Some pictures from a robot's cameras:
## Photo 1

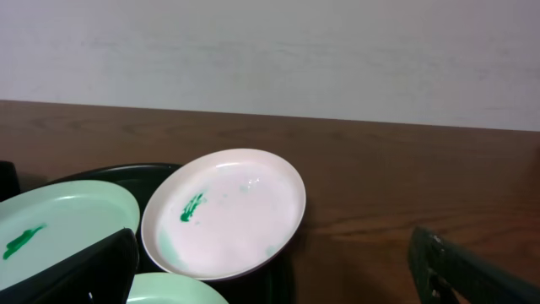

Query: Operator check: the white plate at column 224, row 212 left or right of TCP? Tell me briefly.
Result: Easy: left.
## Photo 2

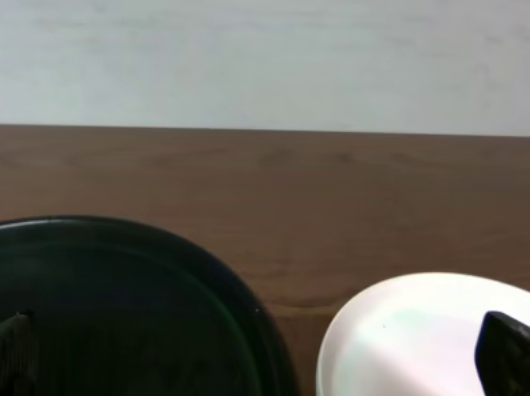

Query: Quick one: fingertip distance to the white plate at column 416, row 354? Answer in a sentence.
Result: The white plate at column 416, row 354 is 234 mm away.
